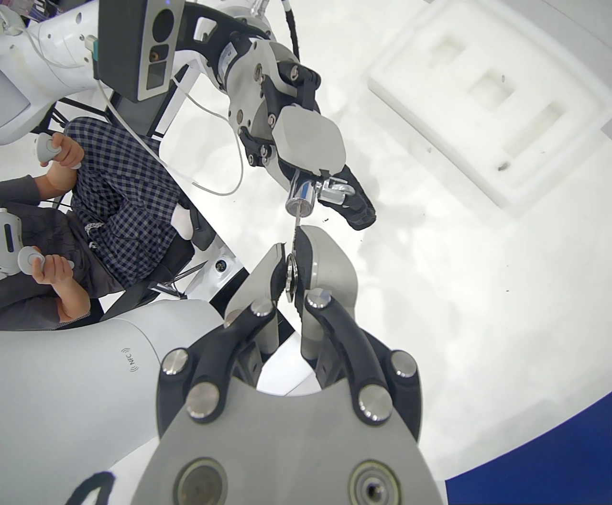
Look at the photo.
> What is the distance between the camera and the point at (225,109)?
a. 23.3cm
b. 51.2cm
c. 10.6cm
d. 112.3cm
b
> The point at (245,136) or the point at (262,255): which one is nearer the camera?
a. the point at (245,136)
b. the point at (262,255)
a
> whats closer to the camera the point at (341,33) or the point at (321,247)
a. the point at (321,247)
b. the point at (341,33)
a
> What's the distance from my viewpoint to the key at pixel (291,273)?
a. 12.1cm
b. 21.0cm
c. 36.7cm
a
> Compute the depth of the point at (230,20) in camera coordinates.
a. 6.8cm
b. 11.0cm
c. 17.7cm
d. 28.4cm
c
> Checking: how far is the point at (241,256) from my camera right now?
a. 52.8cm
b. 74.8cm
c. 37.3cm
a
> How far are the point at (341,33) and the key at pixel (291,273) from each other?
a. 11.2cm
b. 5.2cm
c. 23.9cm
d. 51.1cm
d
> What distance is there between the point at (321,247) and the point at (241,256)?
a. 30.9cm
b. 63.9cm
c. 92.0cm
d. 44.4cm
d
